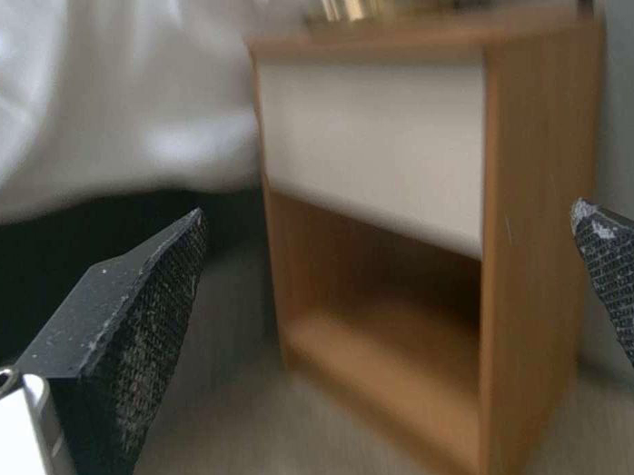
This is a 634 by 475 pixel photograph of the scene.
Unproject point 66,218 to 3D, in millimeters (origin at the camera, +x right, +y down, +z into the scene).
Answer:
(-284, -17, 526)

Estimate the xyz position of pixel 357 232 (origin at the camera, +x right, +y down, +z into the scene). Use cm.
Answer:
(7.2, -0.7, 76.9)

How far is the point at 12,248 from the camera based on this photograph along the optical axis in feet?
1.630

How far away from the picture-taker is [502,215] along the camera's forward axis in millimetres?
394

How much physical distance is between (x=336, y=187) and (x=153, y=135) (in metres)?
0.234

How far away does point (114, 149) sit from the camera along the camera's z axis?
538 mm

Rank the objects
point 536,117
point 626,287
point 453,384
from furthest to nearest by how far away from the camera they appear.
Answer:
point 453,384 → point 536,117 → point 626,287

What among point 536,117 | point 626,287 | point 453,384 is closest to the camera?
point 626,287

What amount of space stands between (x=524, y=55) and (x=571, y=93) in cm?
12.7

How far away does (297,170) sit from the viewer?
0.593m

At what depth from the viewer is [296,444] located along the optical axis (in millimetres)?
606

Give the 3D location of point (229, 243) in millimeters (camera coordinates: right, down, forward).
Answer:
(-128, 6, 670)

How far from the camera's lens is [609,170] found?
0.544 metres

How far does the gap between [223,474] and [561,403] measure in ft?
1.508

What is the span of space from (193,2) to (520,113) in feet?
1.368

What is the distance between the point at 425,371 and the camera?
60.2 centimetres

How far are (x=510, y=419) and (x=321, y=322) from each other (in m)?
0.320

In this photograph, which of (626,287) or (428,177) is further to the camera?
(428,177)

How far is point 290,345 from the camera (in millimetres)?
698

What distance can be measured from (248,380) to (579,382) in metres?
0.496

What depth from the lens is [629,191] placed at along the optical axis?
0.533 meters

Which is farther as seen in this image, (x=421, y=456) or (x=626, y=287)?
(x=421, y=456)

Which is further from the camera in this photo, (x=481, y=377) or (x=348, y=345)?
(x=348, y=345)
